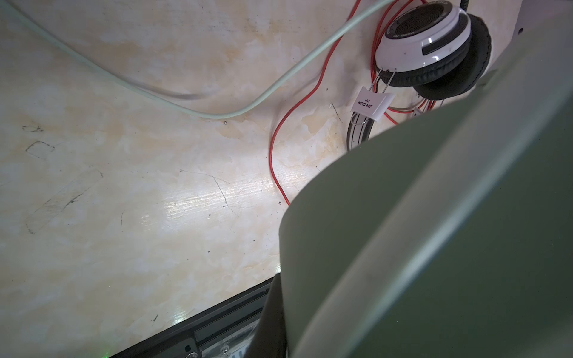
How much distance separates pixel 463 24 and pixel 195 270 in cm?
40.1

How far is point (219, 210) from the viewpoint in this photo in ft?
0.794

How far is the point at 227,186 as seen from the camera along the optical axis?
23.8cm

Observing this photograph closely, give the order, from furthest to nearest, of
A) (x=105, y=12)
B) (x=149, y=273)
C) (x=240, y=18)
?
(x=149, y=273)
(x=240, y=18)
(x=105, y=12)

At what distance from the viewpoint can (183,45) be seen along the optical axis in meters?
0.181

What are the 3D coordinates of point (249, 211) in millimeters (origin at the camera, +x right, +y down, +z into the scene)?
(-52, 50, 262)

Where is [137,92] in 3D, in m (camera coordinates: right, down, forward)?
(-0.133, -0.063, 0.175)

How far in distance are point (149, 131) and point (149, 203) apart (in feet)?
0.224

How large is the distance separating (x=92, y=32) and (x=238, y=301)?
32.4 cm

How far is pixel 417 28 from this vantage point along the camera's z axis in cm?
22.1

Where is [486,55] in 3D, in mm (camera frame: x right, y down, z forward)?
(239, -131, 243)

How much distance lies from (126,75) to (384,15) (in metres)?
0.310

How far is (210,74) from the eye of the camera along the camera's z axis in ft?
0.648

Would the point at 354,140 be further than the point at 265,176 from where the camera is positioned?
Yes

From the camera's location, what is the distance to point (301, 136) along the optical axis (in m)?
0.267

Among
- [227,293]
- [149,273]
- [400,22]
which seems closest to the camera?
[149,273]

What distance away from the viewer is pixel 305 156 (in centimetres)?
28.0

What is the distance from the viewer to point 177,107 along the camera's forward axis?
0.192 meters

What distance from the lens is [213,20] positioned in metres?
0.186

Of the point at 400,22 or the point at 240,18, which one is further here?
the point at 400,22

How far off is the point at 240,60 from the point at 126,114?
4.52 inches

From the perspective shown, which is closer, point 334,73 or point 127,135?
point 127,135

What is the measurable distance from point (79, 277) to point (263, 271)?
202 millimetres
